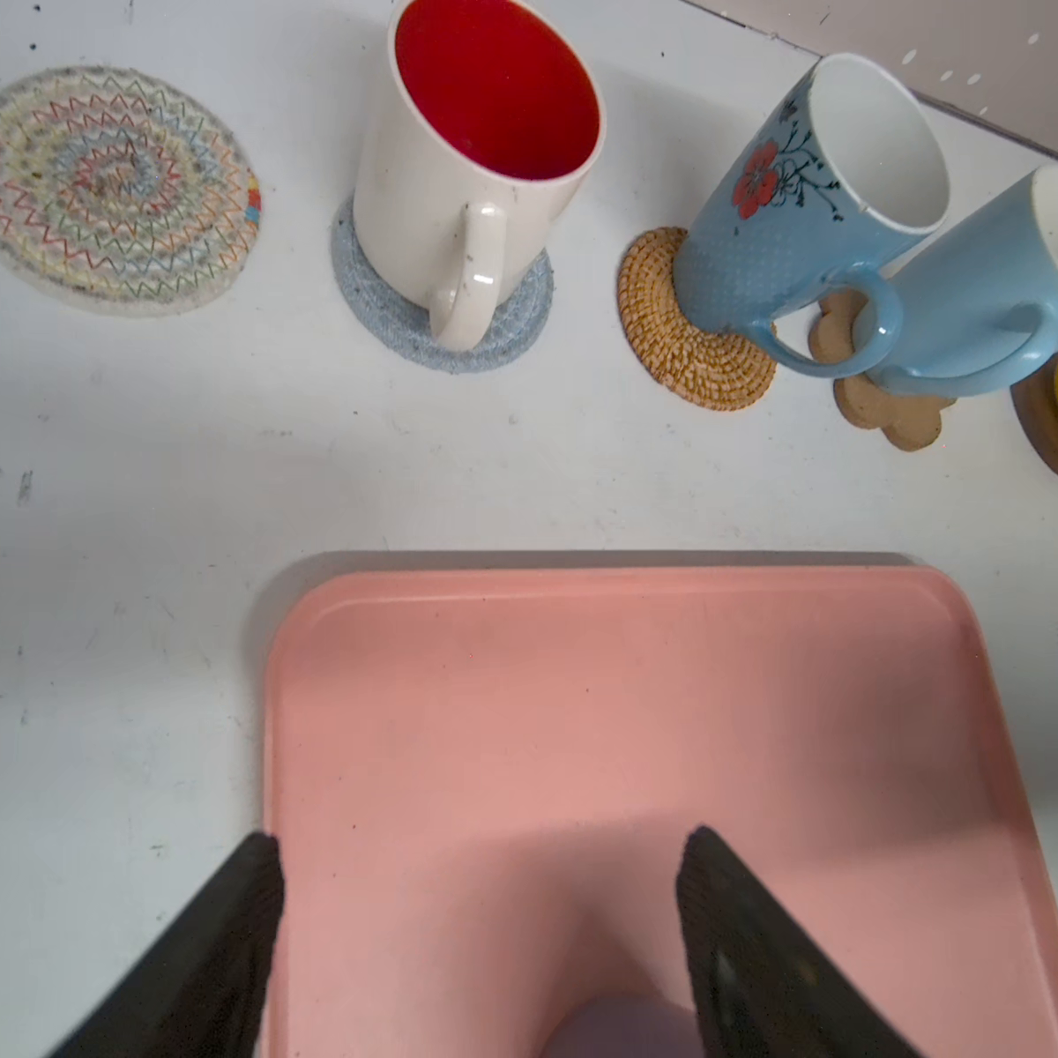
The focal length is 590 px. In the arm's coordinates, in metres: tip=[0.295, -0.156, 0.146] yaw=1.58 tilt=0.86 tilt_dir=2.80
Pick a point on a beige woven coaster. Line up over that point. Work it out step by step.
Beige woven coaster: at (108, 189)
Spot straight below the gripper: (342, 785)
Error right in the image ≈ -0.106 m
Error up in the image ≈ 0.207 m
Image right, in the arm's axes = (cos(yaw), sin(yaw)) = (cos(1.58), sin(1.58)) = (-0.009, 1.000)
Image up, in the arm's axes = (-sin(yaw), cos(yaw)) = (-1.000, -0.009)
Move = error right × image right + error up × image up = -0.106 × (-0.009, 1.000) + 0.207 × (-1.000, -0.009) = (-0.206, -0.108) m
New position = tip + move = (0.295, -0.156) + (-0.206, -0.108) = (0.089, -0.264) m
Length of the move = √((-0.206)² + (-0.108)²) = 0.233 m
Lined up already (within 0.02 m)? 0.233 ≥ 0.02, so no
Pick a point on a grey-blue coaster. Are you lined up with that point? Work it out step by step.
Grey-blue coaster: at (368, 303)
Spot straight below the gripper: (342, 785)
Error right in the image ≈ -0.002 m
Error up in the image ≈ 0.184 m
Image right, in the arm's axes = (cos(yaw), sin(yaw)) = (cos(1.58), sin(1.58)) = (-0.009, 1.000)
Image up, in the arm's axes = (-sin(yaw), cos(yaw)) = (-1.000, -0.009)
Move = error right × image right + error up × image up = -0.002 × (-0.009, 1.000) + 0.184 × (-1.000, -0.009) = (-0.184, -0.004) m
New position = tip + move = (0.295, -0.156) + (-0.184, -0.004) = (0.111, -0.160) m
Length of the move = √((-0.184)² + (-0.004)²) = 0.184 m
Lined up (within 0.02 m)? 0.184 ≥ 0.02, so no
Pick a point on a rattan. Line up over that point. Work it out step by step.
Rattan: at (687, 349)
Spot straight below the gripper: (342, 785)
Error right in the image ≈ 0.172 m
Error up in the image ≈ 0.202 m
Image right, in the arm's axes = (cos(yaw), sin(yaw)) = (cos(1.58), sin(1.58)) = (-0.009, 1.000)
Image up, in the arm's axes = (-sin(yaw), cos(yaw)) = (-1.000, -0.009)
Move = error right × image right + error up × image up = 0.172 × (-0.009, 1.000) + 0.202 × (-1.000, -0.009) = (-0.204, 0.170) m
New position = tip + move = (0.295, -0.156) + (-0.204, 0.170) = (0.091, 0.014) m
Length of the move = √((-0.204)² + 0.170²) = 0.266 m
Lined up already (within 0.02 m)? 0.266 ≥ 0.02, so no
